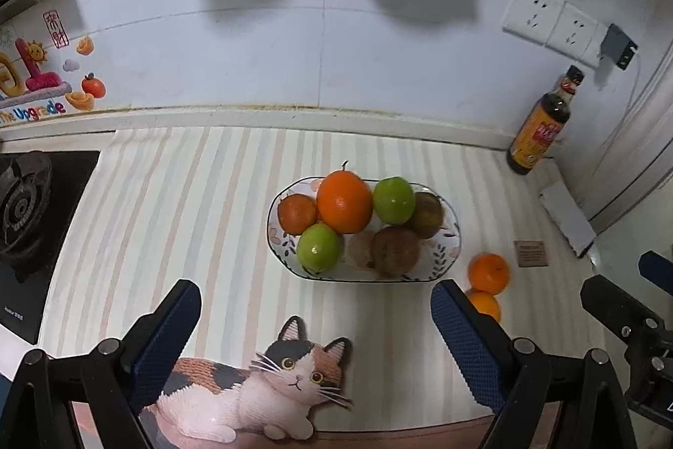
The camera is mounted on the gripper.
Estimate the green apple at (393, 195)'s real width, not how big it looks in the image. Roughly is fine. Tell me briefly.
About 54 millimetres across.
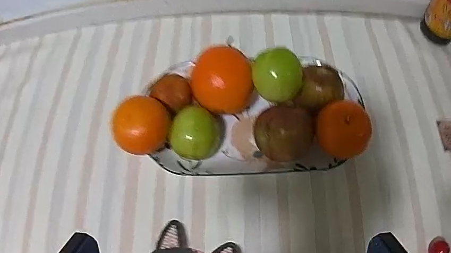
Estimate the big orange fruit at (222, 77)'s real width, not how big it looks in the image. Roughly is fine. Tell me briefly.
About 69 millimetres across.
